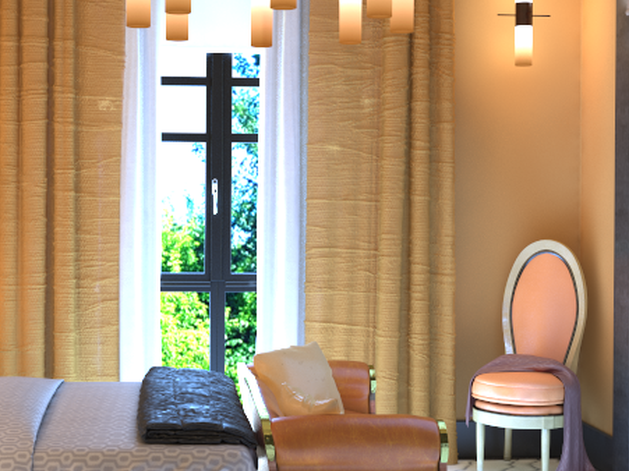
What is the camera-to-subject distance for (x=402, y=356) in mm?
6338

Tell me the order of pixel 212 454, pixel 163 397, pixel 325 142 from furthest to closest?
pixel 325 142 → pixel 163 397 → pixel 212 454

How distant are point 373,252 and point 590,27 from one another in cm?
163

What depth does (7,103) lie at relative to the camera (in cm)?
599

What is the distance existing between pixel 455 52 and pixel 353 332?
1.56 m

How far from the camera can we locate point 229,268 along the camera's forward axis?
21.7 feet

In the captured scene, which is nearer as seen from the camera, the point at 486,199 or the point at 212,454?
the point at 212,454

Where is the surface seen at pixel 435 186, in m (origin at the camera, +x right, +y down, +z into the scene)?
(0.62, -0.25, 6.32)

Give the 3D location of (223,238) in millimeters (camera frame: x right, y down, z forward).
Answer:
(-485, 18, 6599)

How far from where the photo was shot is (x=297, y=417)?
13.4 feet

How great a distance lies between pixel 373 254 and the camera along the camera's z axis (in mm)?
6304

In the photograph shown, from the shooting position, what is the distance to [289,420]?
160 inches

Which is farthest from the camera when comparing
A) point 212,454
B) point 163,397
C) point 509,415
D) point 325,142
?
point 325,142

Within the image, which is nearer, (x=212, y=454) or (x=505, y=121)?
(x=212, y=454)

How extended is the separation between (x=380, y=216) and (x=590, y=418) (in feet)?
4.95

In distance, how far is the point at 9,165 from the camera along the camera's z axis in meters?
6.00

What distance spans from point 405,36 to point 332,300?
54.3 inches

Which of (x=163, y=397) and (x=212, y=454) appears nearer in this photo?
(x=212, y=454)

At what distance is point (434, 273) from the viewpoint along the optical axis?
6327 mm

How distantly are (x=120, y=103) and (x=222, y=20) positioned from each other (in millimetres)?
799

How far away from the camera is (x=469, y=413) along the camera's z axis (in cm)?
616

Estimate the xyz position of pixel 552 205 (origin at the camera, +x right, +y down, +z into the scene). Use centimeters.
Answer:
(125, -16, 655)

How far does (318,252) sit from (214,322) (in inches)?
29.9
